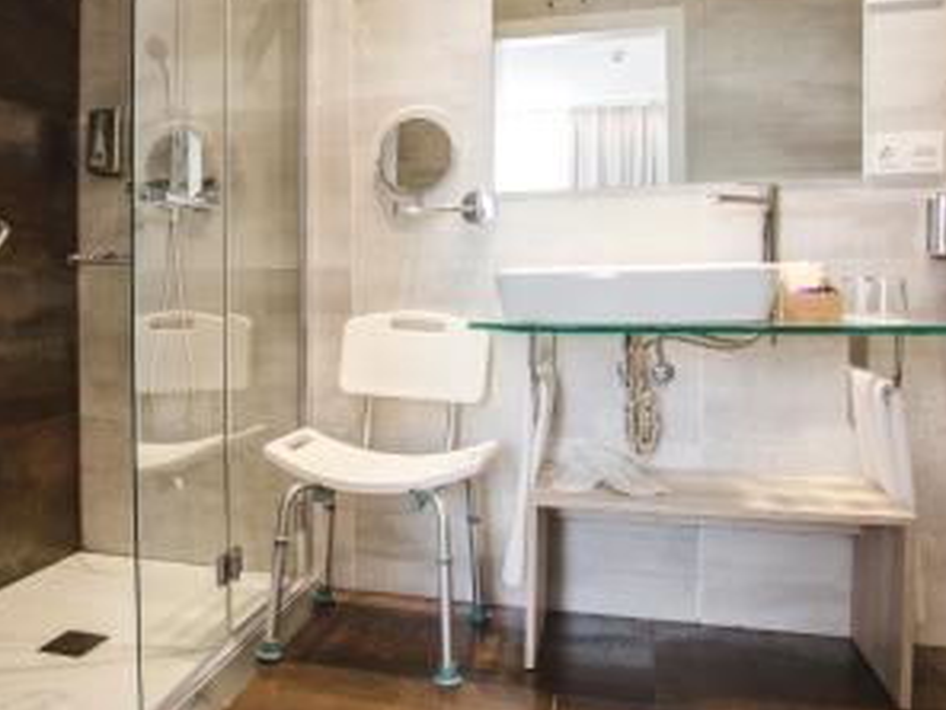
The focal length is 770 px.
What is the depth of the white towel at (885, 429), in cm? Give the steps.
Edge pixels: (871, 370), (890, 498)
True size: about 28.9 cm
Size in pixels = sqrt((890 - 871)^2 + (498 - 370)^2) = 129 px
Distance = focal length * true size / size in pixels = 770 * 28.9 / 129 = 172.5 cm
